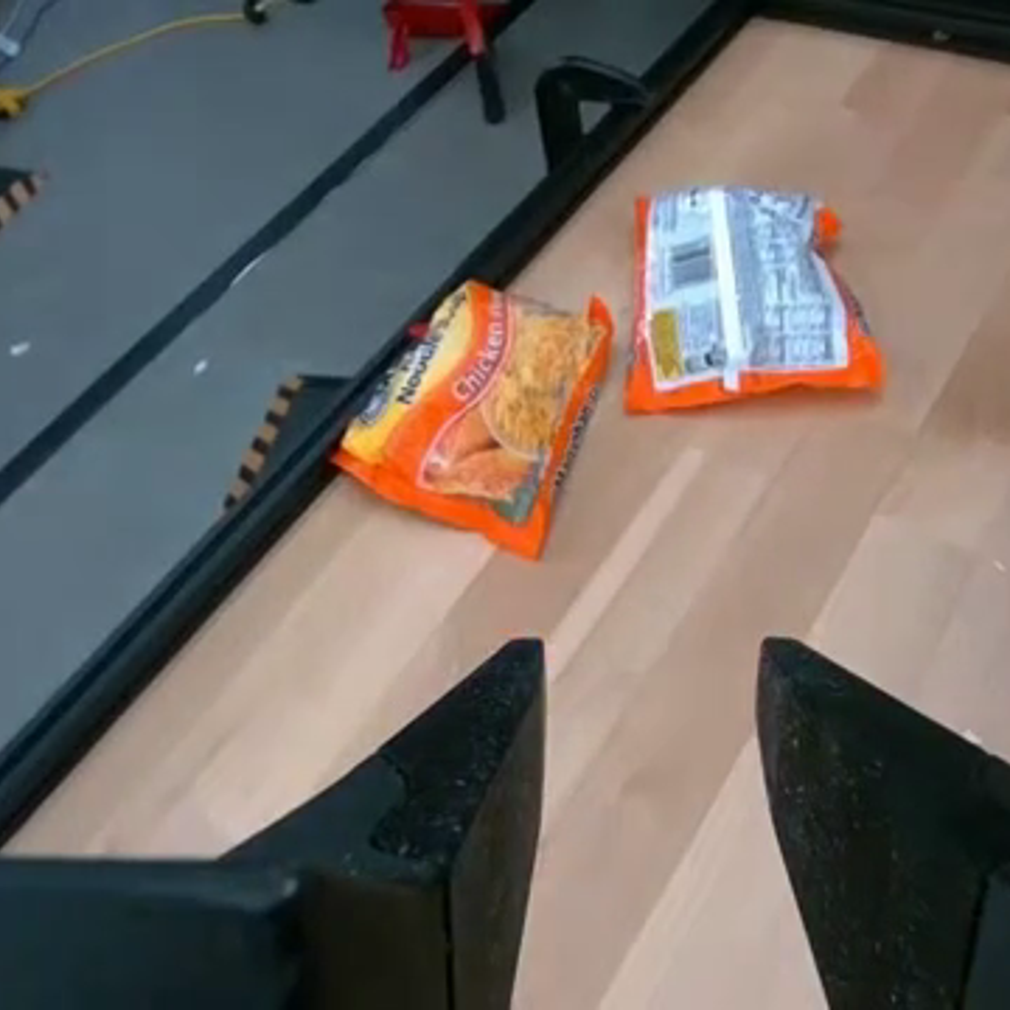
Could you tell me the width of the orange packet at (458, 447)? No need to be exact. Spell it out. Nine centimetres
